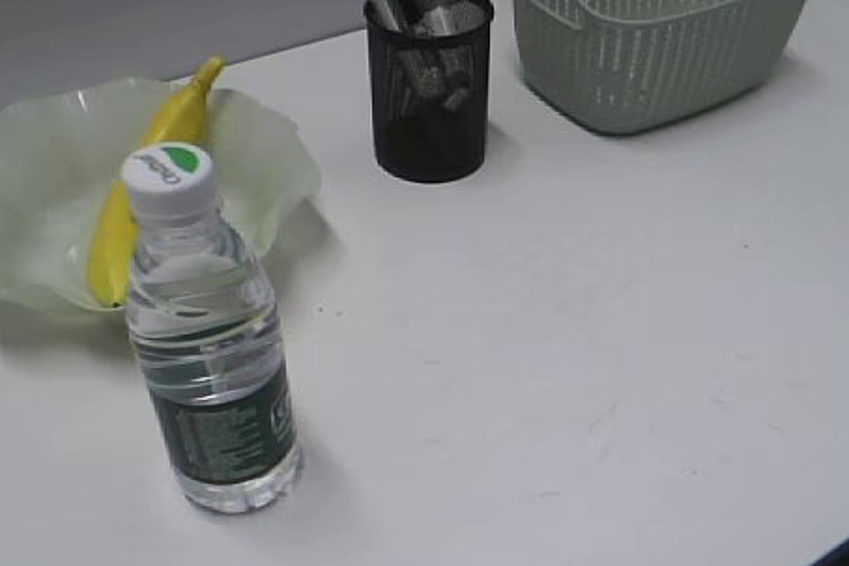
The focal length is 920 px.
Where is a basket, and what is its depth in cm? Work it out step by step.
Position in the image: (629, 58)
Edges: (522, 59), (775, 59)
Span in pixels = 775 − 522 = 253 px
Actual span ≈ 18.3 cm
Depth = focal length × actual span ÷ span in pixels = 920 × 18.3 ÷ 253 = 66.5 cm
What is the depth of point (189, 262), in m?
0.336
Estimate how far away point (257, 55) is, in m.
0.730
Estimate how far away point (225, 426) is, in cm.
38.5
